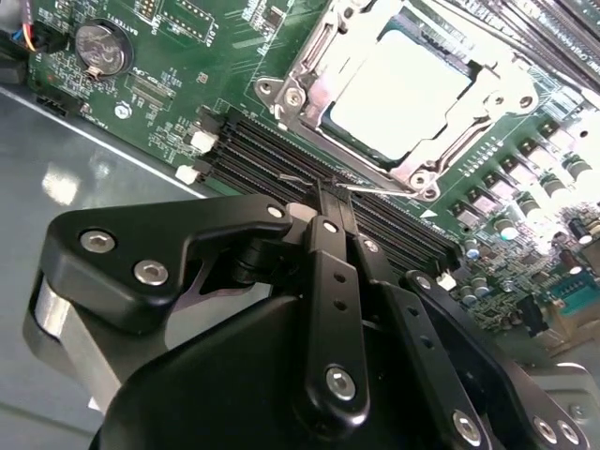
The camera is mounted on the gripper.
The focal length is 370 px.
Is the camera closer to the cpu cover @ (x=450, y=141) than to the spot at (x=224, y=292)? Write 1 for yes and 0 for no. 0
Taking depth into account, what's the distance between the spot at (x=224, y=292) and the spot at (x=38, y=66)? Best guess: 14.3 cm.
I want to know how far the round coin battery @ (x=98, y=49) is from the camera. Maybe 15.2 cm.
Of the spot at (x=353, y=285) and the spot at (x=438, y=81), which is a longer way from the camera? The spot at (x=438, y=81) is deeper.
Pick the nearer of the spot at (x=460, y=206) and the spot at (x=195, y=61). The spot at (x=195, y=61) is nearer the lens.
